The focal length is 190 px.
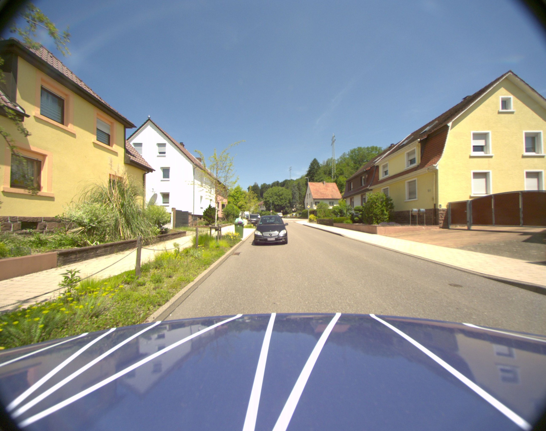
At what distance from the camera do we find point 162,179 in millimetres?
20900

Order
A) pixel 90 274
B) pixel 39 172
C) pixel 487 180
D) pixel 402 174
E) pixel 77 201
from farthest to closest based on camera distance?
pixel 402 174 → pixel 487 180 → pixel 77 201 → pixel 39 172 → pixel 90 274

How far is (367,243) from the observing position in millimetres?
10483

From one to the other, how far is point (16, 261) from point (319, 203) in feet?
177

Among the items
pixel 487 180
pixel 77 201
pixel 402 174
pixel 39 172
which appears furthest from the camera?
pixel 402 174

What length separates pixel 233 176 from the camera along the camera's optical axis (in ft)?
31.1

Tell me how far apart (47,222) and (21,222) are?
76 cm

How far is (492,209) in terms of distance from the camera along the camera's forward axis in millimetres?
9962

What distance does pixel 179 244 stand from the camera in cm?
1039

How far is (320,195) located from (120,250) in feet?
174

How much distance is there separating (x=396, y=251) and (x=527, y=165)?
516 inches

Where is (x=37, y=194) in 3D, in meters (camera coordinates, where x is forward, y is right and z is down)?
(7.25, -8.95, -0.89)

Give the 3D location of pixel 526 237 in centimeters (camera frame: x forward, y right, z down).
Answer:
(817, 1076, 82)

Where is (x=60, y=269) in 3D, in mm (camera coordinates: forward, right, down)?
(5202, -5786, 1406)

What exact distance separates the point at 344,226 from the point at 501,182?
33.9 feet

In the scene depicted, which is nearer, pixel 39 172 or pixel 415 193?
pixel 39 172

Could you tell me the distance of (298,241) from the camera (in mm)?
12154

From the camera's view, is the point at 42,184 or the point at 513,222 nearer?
the point at 42,184

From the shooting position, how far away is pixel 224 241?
10187 millimetres

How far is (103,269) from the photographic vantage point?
5.56 metres

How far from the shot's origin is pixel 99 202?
788cm

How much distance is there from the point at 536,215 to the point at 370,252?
24.3 feet

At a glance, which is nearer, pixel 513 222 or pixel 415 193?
pixel 513 222
